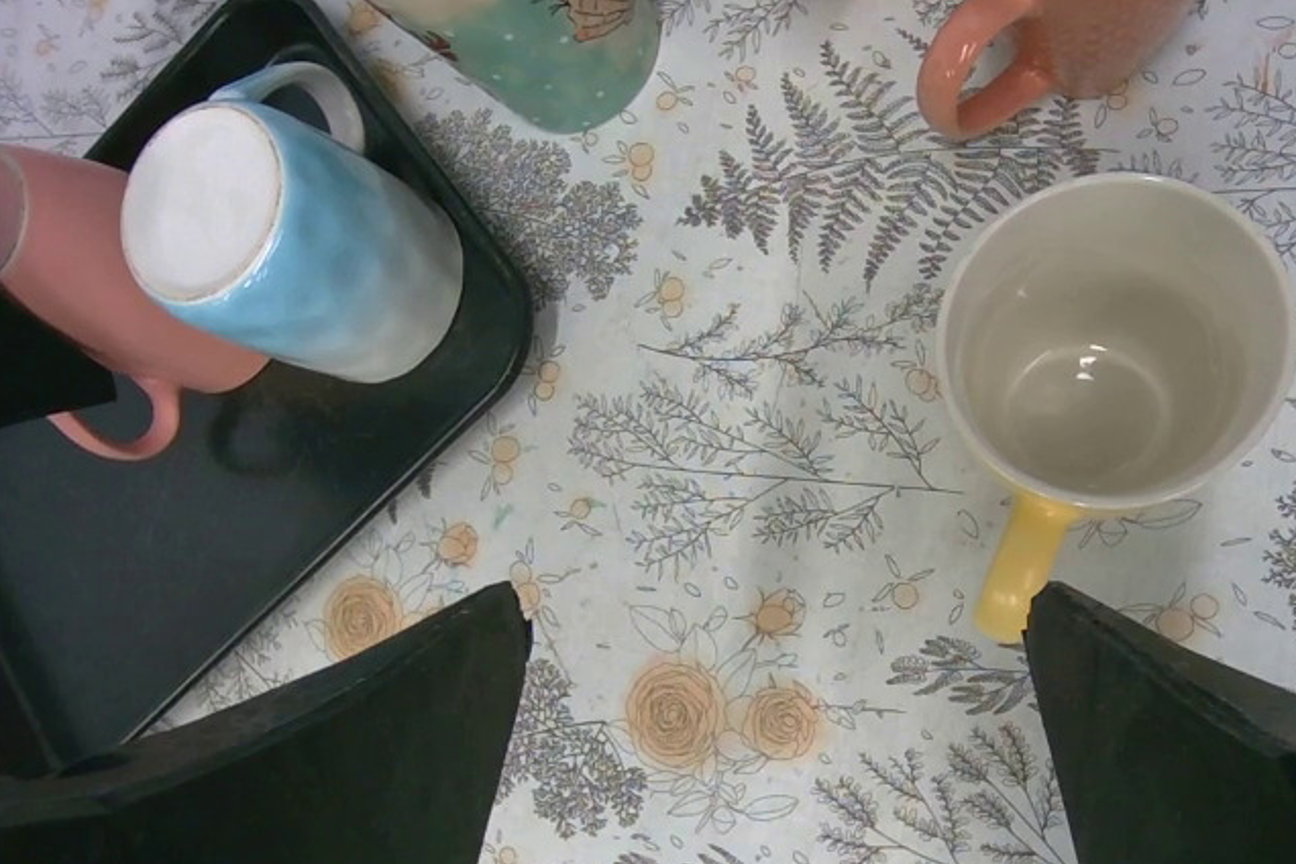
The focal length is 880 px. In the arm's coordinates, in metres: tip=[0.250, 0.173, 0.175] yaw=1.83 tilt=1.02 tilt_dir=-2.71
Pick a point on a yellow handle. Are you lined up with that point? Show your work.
Yellow handle: at (1042, 516)
Spot straight below the gripper: (913, 599)
Gap right in the picture ≈ 0.045 m
Gap up in the picture ≈ 0.020 m
Picture right, in the arm's axes = (cos(yaw), sin(yaw)) = (cos(1.83), sin(1.83)) = (-0.256, 0.967)
Picture up, in the arm's axes = (-sin(yaw), cos(yaw)) = (-0.967, -0.256)
Move = gap right × picture right + gap up × picture up = 0.045 × (-0.256, 0.967) + 0.020 × (-0.967, -0.256) = (-0.031, 0.038) m
New position = tip + move = (0.250, 0.173) + (-0.031, 0.038) = (0.219, 0.211) m
Distance to move = √((-0.031)² + 0.038²) = 0.049 m
Lined up (within 0.02 m)? 0.049 ≥ 0.02, so no
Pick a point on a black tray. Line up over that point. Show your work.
Black tray: at (100, 567)
Spot straight below the gripper: (913, 599)
Gap right in the picture ≈ -0.383 m
Gap up in the picture ≈ 0.017 m
Picture right, in the arm's axes = (cos(yaw), sin(yaw)) = (cos(1.83), sin(1.83)) = (-0.256, 0.967)
Picture up, in the arm's axes = (-sin(yaw), cos(yaw)) = (-0.967, -0.256)
Move = gap right × picture right + gap up × picture up = -0.383 × (-0.256, 0.967) + 0.017 × (-0.967, -0.256) = (0.082, -0.375) m
New position = tip + move = (0.250, 0.173) + (0.082, -0.375) = (0.332, -0.202) m
Distance to move = √(0.082² + (-0.375)²) = 0.384 m
Lined up before moving (within 0.02 m)? 0.384 ≥ 0.02, so no
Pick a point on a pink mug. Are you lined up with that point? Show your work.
Pink mug: at (17, 204)
Spot straight below the gripper: (913, 599)
Gap right in the picture ≈ -0.295 m
Gap up in the picture ≈ 0.139 m
Picture right, in the arm's axes = (cos(yaw), sin(yaw)) = (cos(1.83), sin(1.83)) = (-0.256, 0.967)
Picture up, in the arm's axes = (-sin(yaw), cos(yaw)) = (-0.967, -0.256)
Move = gap right × picture right + gap up × picture up = -0.295 × (-0.256, 0.967) + 0.139 × (-0.967, -0.256) = (-0.059, -0.321) m
New position = tip + move = (0.250, 0.173) + (-0.059, -0.321) = (0.191, -0.148) m
Distance to move = √((-0.059)² + (-0.321)²) = 0.326 m
Lined up (within 0.02 m)? 0.326 ≥ 0.02, so no
